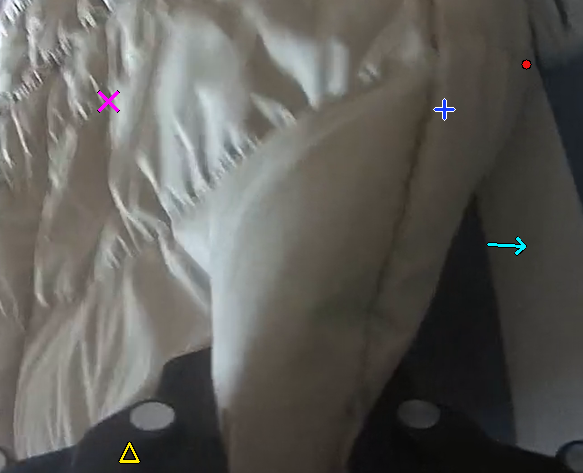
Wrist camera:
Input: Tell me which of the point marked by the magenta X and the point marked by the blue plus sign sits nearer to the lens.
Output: I'd say the point marked by the blue plus sign.
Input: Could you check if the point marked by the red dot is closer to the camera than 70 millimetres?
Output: No
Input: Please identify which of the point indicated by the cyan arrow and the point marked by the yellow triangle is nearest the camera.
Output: The point marked by the yellow triangle, it seems.
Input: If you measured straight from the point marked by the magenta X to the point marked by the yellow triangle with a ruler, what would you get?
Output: ~227 millimetres
